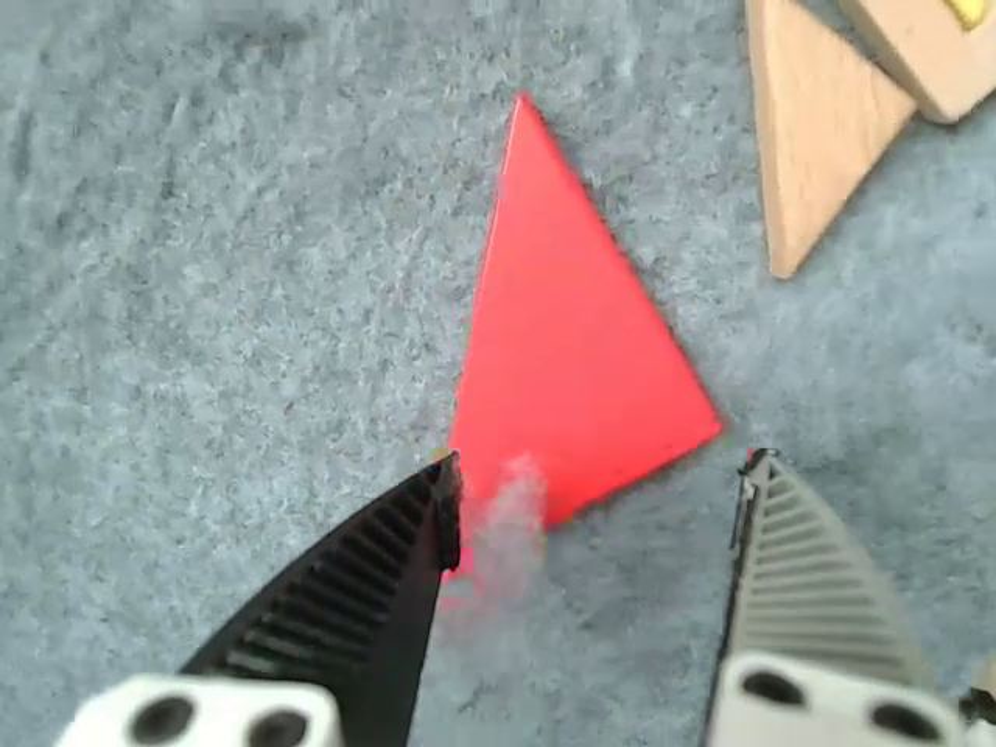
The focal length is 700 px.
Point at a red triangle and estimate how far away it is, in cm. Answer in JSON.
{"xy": [579, 385], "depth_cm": 13.8}
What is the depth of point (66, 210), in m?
0.131
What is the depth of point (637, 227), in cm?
13.0
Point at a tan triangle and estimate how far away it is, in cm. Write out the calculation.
Location: (831, 112)
Opposite edges: (759, 139), (901, 126)
Apparent size = √((901 − 759)² + (139 − 126)²) = 143 px
Physical size ≈ 2.2 cm
Distance = focal length × physical size / apparent size = 700 × 2.2 / 143 = 10.8 cm
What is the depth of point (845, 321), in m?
0.136
